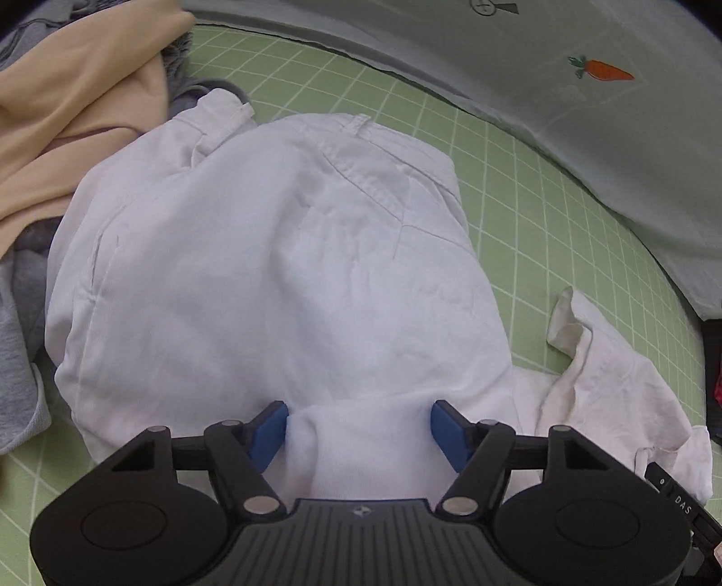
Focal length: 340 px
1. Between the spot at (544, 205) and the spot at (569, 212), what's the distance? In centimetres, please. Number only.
5.0
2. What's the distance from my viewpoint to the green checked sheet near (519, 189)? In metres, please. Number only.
0.316
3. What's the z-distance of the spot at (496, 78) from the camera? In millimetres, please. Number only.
281
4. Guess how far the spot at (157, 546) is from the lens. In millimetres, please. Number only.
41
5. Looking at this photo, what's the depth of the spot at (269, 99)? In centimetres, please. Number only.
26.0
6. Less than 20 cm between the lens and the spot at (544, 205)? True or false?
false
